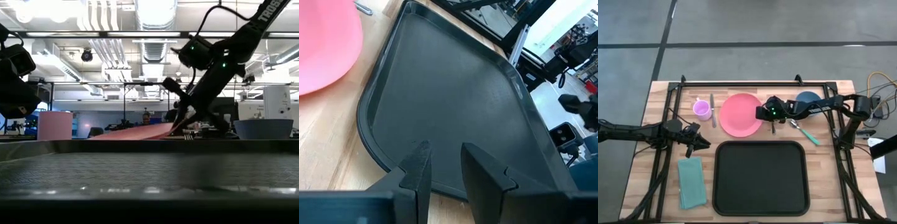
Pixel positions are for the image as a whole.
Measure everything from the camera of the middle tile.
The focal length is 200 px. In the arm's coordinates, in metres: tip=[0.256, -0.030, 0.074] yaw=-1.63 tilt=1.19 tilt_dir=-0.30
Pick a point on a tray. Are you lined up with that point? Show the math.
Tray: at (464, 106)
Where the gripper would land if it went straight down: (390, 196)
Error right in the image ≈ 0.089 m
Error up in the image ≈ 0.143 m
Image right, in the arm's axes = (cos(yaw), sin(yaw)) = (cos(-1.63), sin(-1.63)) = (-0.059, -0.998)
Image up, in the arm's axes = (-sin(yaw), cos(yaw)) = (0.998, -0.059)
Move = error right × image right + error up × image up = 0.089 × (-0.059, -0.998) + 0.143 × (0.998, -0.059) = (0.137, -0.097) m
Target = tip + move = (0.256, -0.030) + (0.137, -0.097) = (0.393, -0.127) m
Length of the move = √(0.137² + (-0.097)²) = 0.168 m
Lined up (within 0.02 m)? 0.168 ≥ 0.02, so no
